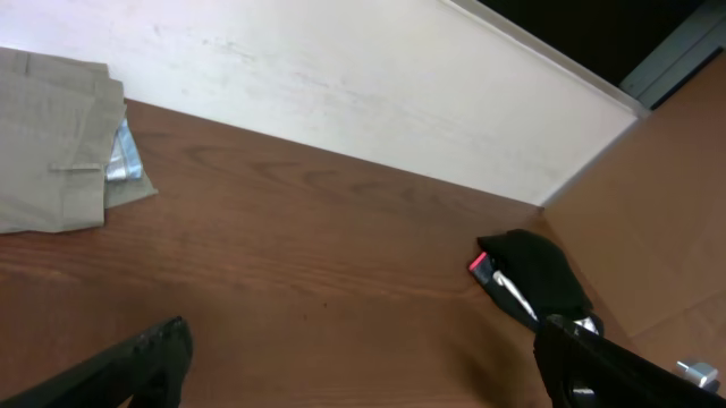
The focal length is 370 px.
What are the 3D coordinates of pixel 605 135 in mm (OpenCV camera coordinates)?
(637, -186, 973)

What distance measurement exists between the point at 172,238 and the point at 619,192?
105.1cm

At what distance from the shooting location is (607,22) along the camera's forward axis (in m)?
0.959

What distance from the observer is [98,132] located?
0.478 meters

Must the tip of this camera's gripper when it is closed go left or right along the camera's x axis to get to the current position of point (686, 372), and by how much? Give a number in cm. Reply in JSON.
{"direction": "right", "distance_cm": 30.7}

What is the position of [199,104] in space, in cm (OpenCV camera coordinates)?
(-29.6, -17.8, 65.0)

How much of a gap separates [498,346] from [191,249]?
524 mm

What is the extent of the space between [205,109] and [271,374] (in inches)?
18.53

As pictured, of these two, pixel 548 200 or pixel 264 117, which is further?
pixel 548 200

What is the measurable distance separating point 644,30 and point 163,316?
51.74 inches

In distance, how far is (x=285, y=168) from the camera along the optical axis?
0.684 meters

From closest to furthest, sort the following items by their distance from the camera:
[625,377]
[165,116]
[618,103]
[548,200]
[625,377]
[165,116]
[618,103]
[548,200]

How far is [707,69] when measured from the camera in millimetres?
878

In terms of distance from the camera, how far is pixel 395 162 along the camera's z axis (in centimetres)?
86.1

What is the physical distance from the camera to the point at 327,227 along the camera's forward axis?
635 mm

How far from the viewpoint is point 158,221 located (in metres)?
0.487

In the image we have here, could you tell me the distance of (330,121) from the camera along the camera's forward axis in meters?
0.739

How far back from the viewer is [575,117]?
894mm

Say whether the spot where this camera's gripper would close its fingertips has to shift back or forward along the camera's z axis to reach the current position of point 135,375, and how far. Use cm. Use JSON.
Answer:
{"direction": "back", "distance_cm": 2.3}

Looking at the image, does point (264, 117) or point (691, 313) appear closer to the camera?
point (264, 117)

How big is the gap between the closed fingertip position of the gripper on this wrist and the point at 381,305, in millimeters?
496

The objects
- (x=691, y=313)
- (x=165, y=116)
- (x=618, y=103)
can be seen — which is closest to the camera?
(x=165, y=116)

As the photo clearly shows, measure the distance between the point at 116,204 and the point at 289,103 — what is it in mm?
340

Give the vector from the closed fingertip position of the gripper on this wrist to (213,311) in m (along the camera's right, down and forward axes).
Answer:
(-0.182, 0.094, 0.346)

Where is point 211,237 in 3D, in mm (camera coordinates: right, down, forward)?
(-214, 45, 510)

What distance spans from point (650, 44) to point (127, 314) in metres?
1.386

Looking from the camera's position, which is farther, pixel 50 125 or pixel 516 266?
pixel 516 266
